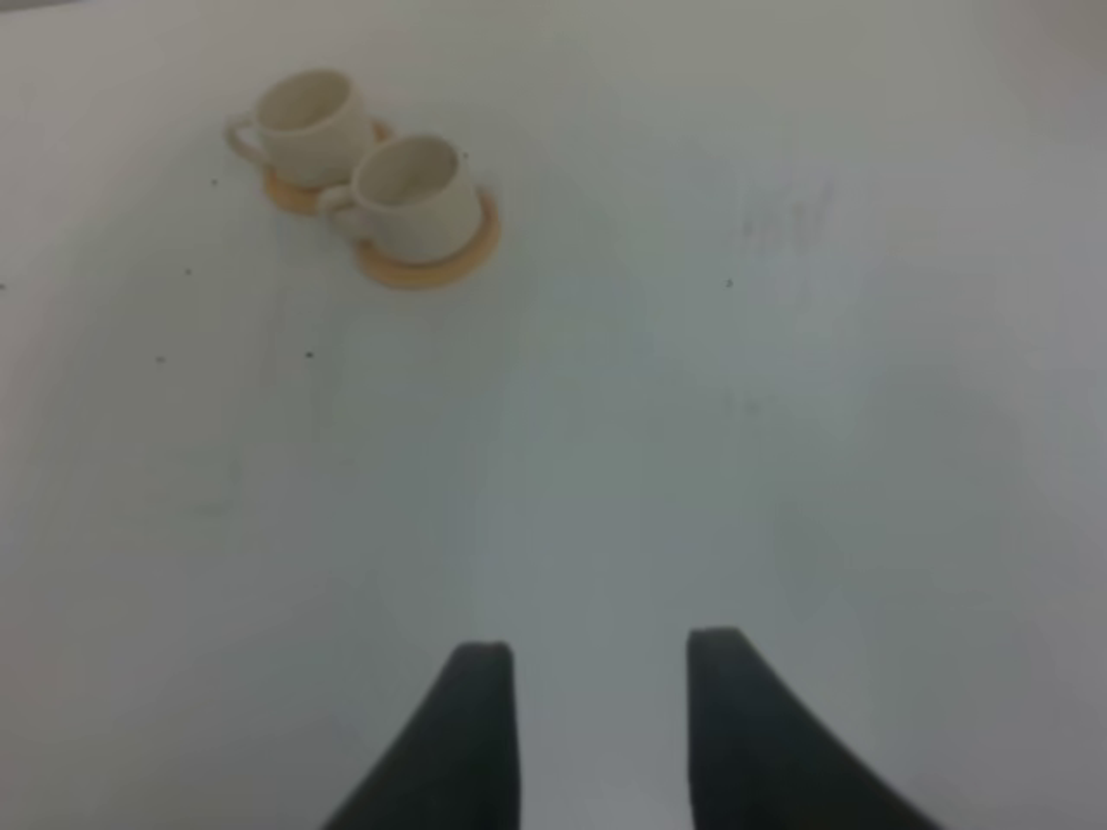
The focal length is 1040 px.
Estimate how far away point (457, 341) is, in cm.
43.5
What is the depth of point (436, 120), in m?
0.54
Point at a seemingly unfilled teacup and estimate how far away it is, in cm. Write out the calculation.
Pixel: (313, 125)
Edge pixels: (268, 166), (361, 94)
Apparent size = sqrt((361 - 268)^2 + (166 - 94)^2) = 118 px
Physical size: about 5.4 cm
Distance = focal length * physical size / apparent size = 1040 * 5.4 / 118 = 47.6 cm
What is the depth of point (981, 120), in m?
0.47
